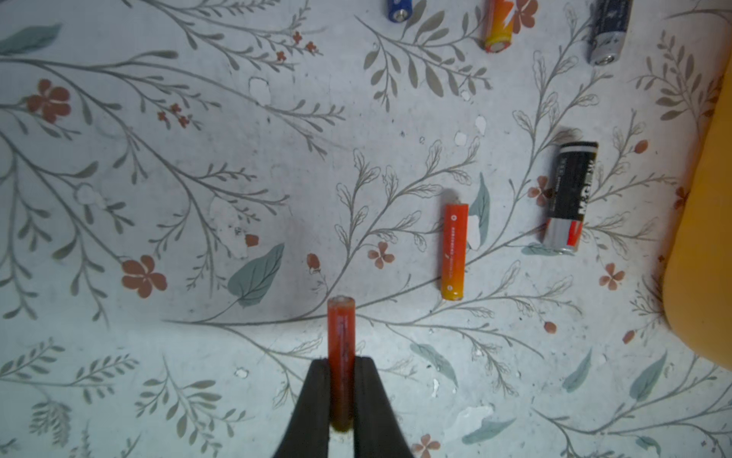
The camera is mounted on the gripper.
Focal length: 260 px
Question: Check: the point at 246,252 nearer than 30 cm to camera? Reply YES or NO.
Answer: YES

Question: Check: the point at 426,149 nearer than 25 cm to camera? Reply YES or NO.
Answer: YES

Question: Check: the point at 170,404 nearer than 22 cm to camera? Reply YES or NO.
Answer: YES

Question: Check: the point at 383,181 nearer than 7 cm to camera? Reply YES or NO.
Answer: NO

Question: Check: the point at 553,329 nearer than 30 cm to camera? Reply YES or NO.
Answer: YES

Question: Check: the point at 323,277 nearer than 5.3 cm to camera? Reply YES or NO.
Answer: NO

Question: What depth would a depth sensor at the camera report for the point at 540,408 (cm)? Digits only.
Answer: 14.0

Question: how far apart the point at 170,404 and the point at 426,149
Give it in cm. Digits only.
Answer: 16.5

